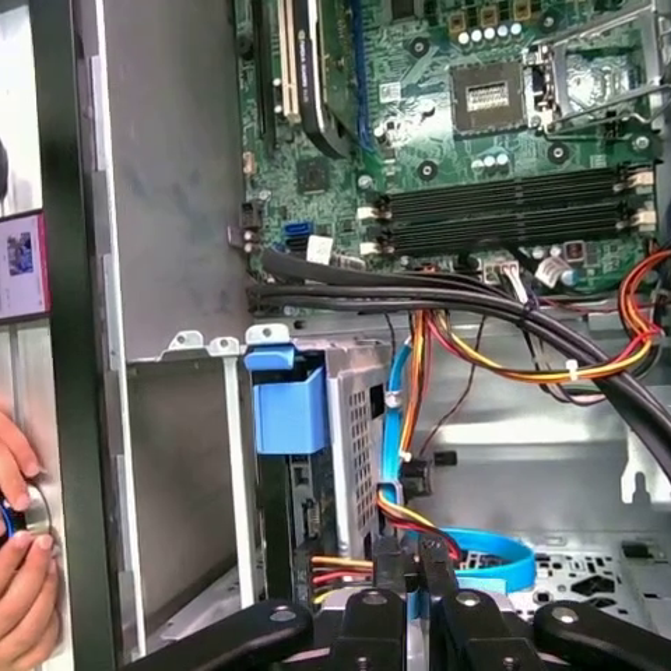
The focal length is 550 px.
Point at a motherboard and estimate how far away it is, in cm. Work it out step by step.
Position in the image: (456, 136)
Edges: (243, 146), (657, 146)
Span in the image = 657 − 243 = 414 px
Actual span ≈ 24.7 cm
Depth = focal length × actual span / span in the image = 550 × 24.7 / 414 = 32.8 cm
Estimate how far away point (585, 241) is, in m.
0.308
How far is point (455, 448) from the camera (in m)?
0.346
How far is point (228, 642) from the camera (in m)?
0.096
